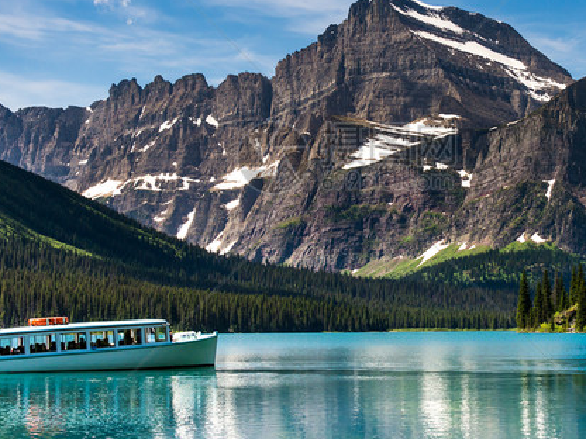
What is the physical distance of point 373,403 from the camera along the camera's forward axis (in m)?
79.1

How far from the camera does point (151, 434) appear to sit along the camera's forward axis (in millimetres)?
62870

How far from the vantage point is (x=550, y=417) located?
6639cm

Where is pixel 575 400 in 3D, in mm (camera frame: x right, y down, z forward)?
(22333, 14306, 77641)

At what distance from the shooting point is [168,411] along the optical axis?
250 ft

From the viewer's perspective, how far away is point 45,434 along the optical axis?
6479 cm

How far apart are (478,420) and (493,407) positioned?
8256 millimetres

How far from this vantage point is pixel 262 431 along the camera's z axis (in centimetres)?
6187

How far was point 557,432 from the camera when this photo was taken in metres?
58.3

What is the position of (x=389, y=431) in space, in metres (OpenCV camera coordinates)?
(5.95, 12.97, 60.95)

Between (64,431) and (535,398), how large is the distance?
37143 millimetres

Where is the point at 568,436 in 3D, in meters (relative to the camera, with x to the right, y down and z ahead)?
(15.80, 12.47, 56.48)

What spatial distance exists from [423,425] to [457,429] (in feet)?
9.89

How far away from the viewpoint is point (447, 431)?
2372 inches

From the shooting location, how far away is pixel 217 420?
69248 millimetres
